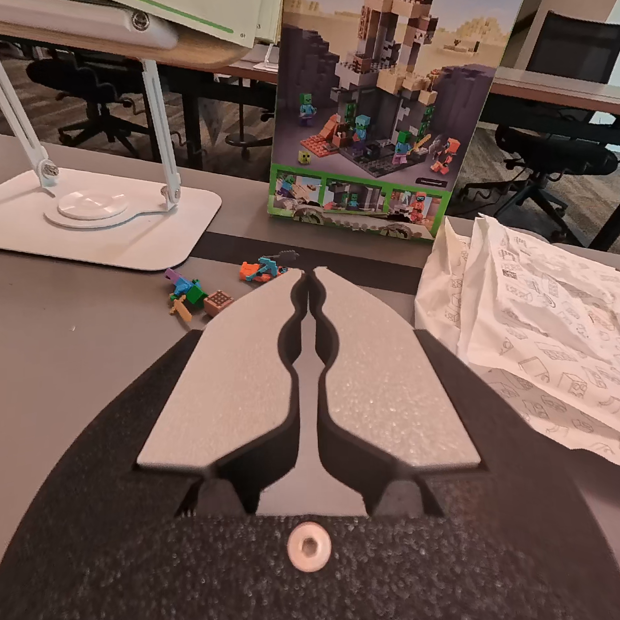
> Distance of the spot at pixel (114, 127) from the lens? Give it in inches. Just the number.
82.6
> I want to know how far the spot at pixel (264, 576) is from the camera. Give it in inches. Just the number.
1.9
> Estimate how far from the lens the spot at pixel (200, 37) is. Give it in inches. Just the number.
9.3
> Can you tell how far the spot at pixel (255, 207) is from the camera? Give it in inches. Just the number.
16.3
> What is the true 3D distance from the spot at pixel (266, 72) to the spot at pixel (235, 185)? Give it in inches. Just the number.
43.2
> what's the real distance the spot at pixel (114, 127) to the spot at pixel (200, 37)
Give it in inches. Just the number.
92.4
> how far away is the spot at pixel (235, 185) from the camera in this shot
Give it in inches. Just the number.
17.9
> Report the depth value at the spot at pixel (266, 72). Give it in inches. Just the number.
50.5
